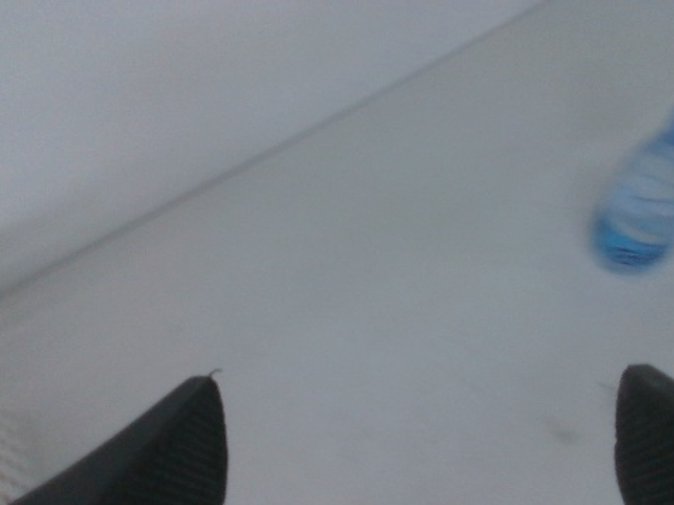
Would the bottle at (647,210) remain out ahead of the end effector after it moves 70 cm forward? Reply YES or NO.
NO
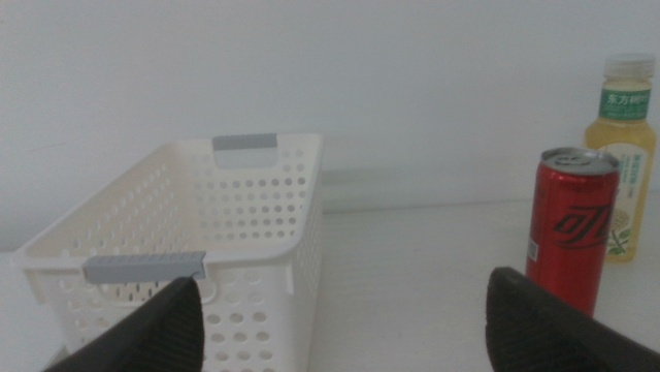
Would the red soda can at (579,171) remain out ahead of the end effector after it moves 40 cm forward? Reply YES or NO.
NO
